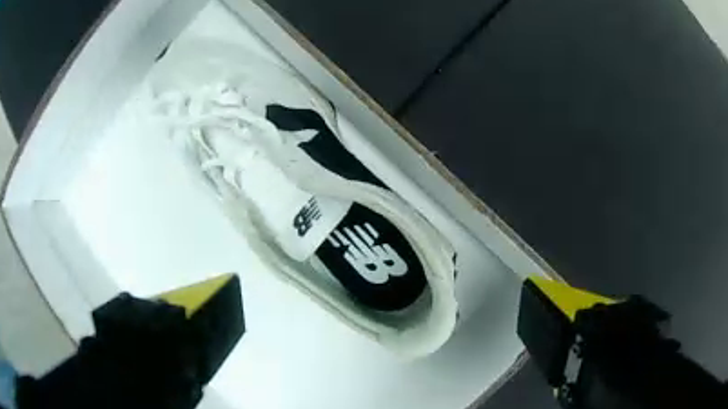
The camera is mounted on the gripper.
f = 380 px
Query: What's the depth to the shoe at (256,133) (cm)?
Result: 22.8cm.
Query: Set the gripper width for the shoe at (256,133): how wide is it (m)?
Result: About 0.086m, judging by the image.
